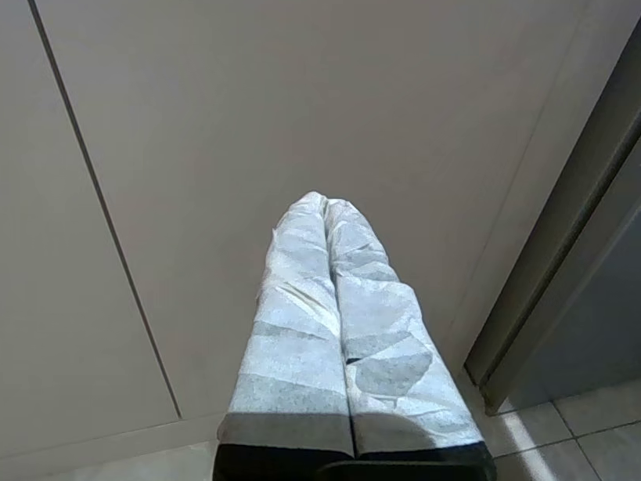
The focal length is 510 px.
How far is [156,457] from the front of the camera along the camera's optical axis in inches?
33.24

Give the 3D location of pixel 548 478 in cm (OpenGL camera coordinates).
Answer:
(38.6, -40.5, -89.9)

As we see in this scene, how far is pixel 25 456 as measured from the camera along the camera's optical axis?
746 millimetres

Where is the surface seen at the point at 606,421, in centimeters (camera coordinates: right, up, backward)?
(51.6, -32.8, -96.2)

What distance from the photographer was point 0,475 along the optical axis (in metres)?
0.775

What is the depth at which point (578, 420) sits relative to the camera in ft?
3.146

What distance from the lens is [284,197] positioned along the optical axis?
0.473 metres

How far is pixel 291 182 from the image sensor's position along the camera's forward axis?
0.463 metres

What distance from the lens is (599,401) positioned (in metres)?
0.986

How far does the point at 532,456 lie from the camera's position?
3.010 feet

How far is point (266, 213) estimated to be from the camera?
0.481 m

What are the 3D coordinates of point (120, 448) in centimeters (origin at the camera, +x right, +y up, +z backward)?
(-32.4, -33.6, -79.9)
